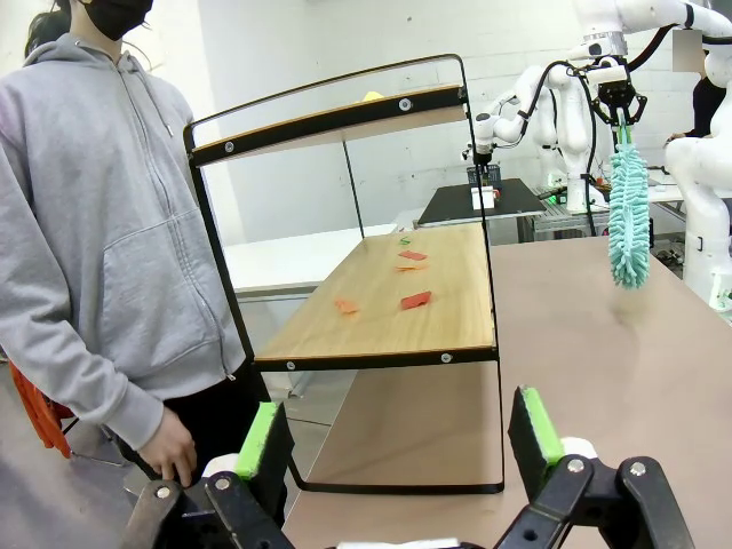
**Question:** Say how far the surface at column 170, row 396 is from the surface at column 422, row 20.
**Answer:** Approximately 343.0 centimeters.

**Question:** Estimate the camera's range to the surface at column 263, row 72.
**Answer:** 224.4 centimeters or so.

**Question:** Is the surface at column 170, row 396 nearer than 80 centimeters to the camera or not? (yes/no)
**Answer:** Yes.

